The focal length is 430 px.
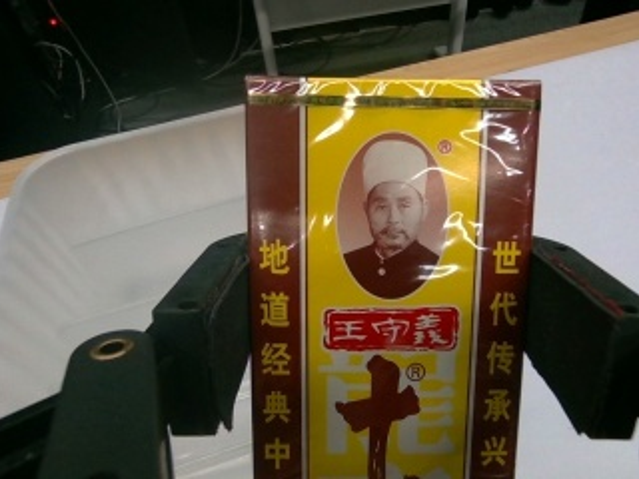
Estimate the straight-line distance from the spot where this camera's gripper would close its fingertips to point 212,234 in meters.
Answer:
0.149

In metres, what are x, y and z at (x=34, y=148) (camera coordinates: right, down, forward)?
(-0.769, -0.246, 1.202)

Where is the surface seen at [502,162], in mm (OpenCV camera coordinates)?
(36, -15, 83)

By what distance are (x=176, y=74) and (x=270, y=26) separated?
35.5 cm

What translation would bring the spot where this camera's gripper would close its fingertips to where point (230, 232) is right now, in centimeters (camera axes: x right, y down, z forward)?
(-6.5, -1.0, 13.1)

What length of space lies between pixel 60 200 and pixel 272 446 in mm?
190

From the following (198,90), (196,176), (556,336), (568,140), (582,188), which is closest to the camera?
(556,336)

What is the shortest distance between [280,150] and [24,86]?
1.405 meters

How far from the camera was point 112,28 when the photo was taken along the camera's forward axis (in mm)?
1377

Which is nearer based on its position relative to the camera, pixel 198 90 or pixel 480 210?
pixel 480 210

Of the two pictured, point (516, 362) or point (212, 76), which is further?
point (212, 76)

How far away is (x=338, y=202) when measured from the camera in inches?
3.32

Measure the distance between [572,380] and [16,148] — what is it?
1380mm

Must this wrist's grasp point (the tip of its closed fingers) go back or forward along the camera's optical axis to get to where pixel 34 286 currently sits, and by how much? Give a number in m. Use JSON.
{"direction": "forward", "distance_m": 0.077}

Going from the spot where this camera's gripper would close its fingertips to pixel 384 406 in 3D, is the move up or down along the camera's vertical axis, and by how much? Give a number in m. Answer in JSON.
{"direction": "down", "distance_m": 0.028}

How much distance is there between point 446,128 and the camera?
82 millimetres

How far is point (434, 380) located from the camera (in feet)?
0.288

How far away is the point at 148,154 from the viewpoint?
0.236 metres

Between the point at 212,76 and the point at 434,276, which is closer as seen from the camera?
the point at 434,276

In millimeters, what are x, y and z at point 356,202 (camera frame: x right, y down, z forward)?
(7, -7, 84)

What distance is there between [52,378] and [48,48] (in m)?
1.524

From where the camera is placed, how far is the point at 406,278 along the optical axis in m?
0.086

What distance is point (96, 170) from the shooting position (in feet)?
0.767

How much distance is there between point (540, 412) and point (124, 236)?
22.3cm

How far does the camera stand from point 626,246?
258mm

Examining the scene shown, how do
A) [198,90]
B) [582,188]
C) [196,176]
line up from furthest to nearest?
[198,90], [582,188], [196,176]

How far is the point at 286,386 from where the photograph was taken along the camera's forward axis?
90 mm
